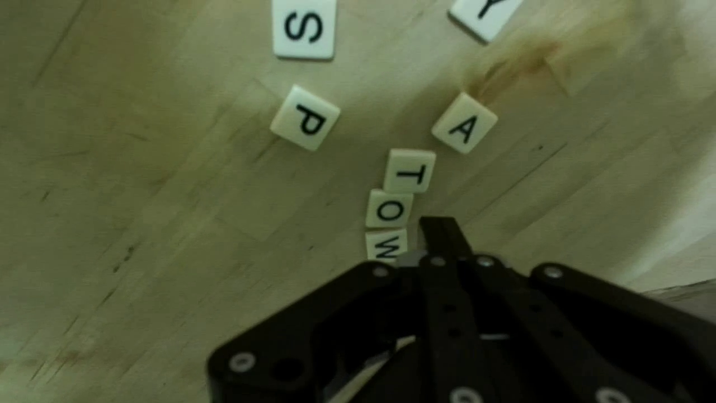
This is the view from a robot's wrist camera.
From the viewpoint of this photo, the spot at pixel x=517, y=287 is 10.8 cm away.
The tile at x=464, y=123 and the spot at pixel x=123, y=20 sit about 11.5 cm from each other.
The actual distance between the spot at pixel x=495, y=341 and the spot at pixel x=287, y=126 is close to 9.5 cm.
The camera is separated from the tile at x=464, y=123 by 15.4 cm.
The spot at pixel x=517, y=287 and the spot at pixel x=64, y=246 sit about 16.8 cm from each other.
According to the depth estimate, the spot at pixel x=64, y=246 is 16.3 cm from the camera.
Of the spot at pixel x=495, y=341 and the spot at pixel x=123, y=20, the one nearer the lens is the spot at pixel x=495, y=341.
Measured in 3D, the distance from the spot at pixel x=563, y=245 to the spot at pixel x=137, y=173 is 19.9 cm.
